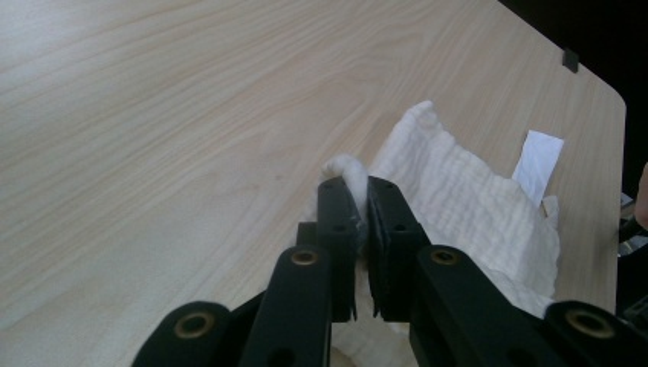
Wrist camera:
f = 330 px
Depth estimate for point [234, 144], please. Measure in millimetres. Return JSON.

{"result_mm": 193}

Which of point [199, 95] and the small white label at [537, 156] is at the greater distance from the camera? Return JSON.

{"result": "small white label at [537, 156]"}

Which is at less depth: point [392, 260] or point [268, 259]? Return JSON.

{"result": "point [392, 260]"}

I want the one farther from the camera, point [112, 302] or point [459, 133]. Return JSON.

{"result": "point [459, 133]"}

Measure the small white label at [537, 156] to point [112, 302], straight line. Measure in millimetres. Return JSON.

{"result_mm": 316}

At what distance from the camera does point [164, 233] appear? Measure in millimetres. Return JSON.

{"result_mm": 157}

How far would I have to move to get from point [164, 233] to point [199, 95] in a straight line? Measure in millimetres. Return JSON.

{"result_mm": 89}

